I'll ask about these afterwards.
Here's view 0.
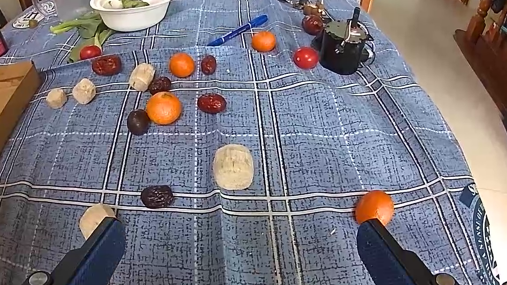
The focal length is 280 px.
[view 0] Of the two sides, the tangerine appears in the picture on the left.
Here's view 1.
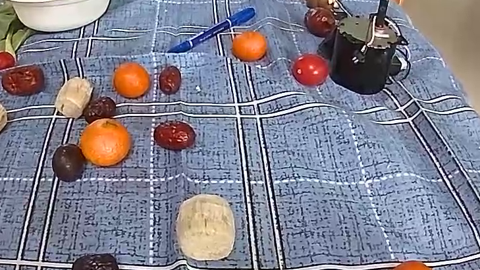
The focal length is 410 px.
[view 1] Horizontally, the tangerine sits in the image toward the left.
